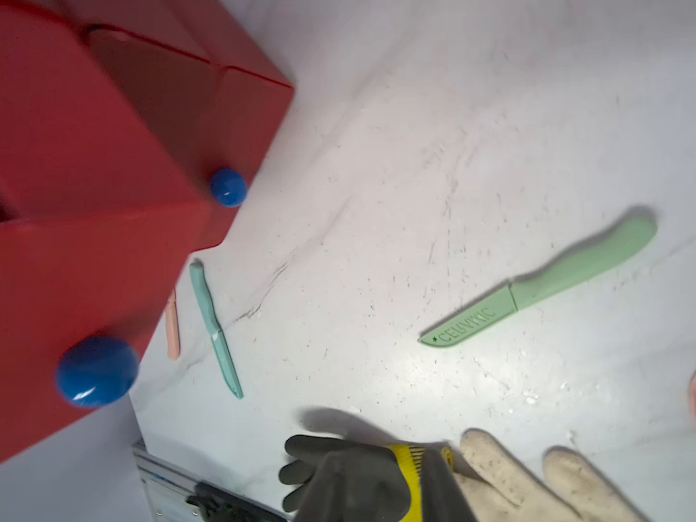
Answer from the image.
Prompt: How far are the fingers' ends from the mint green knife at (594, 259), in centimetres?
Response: 18.8

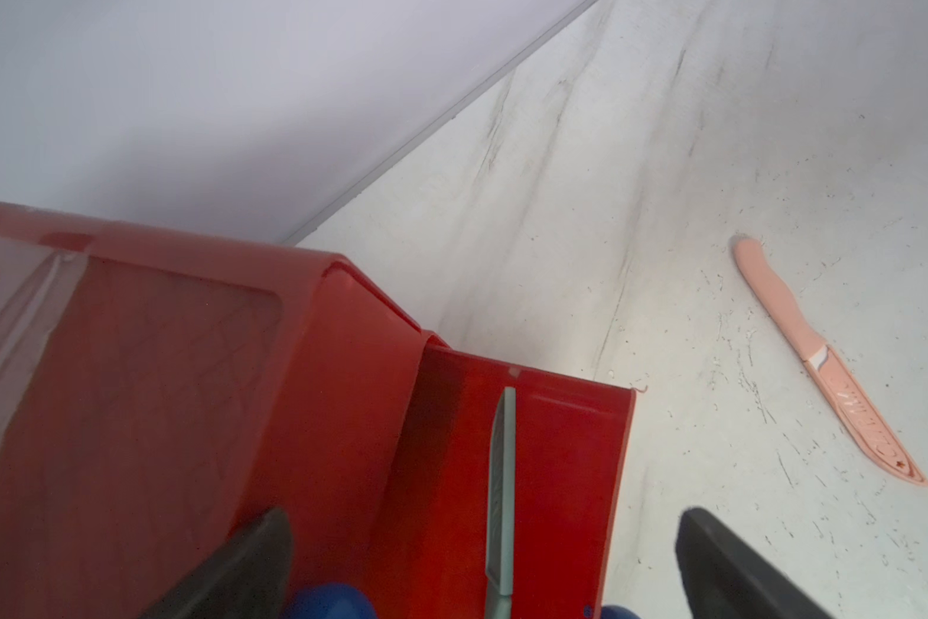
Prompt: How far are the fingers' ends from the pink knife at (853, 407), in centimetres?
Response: 27.8

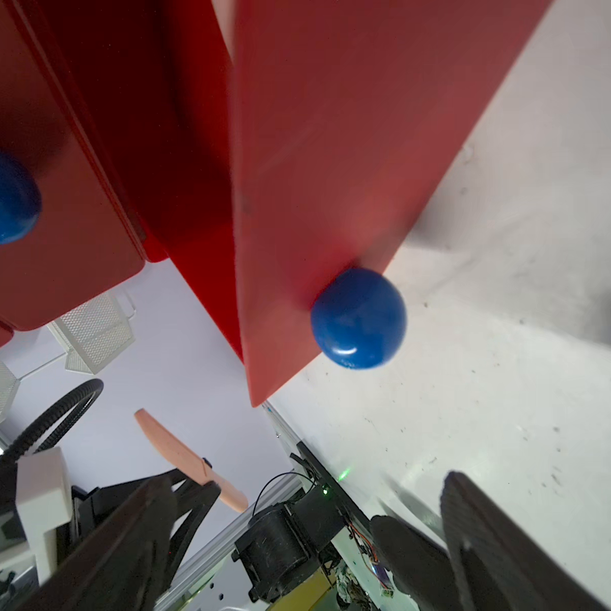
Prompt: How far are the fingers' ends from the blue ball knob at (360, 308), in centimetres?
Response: 5.1

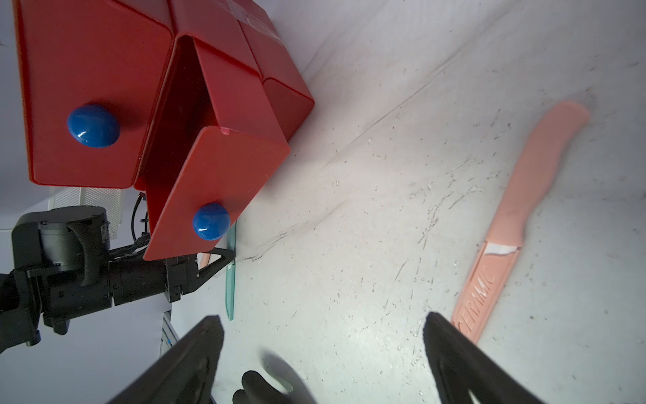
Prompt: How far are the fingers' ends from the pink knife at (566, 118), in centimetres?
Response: 17.5

